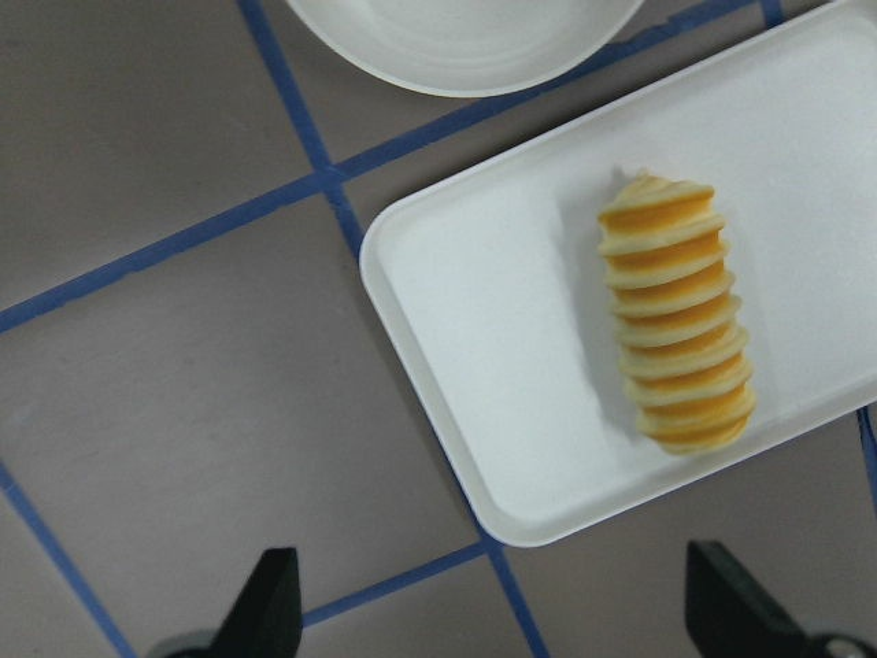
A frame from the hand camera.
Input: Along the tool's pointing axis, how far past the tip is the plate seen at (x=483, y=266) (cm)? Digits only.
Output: 19.6
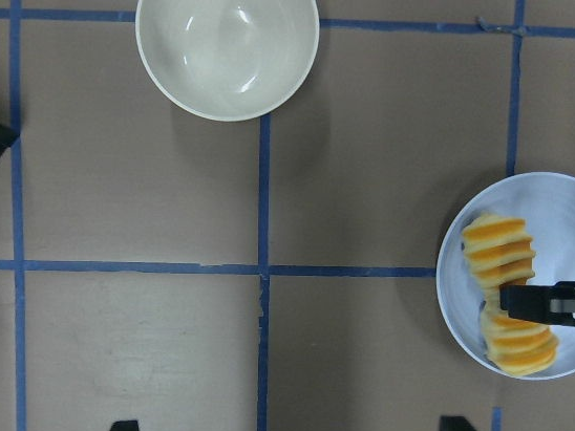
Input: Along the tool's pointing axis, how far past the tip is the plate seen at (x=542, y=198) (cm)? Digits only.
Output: 33.3
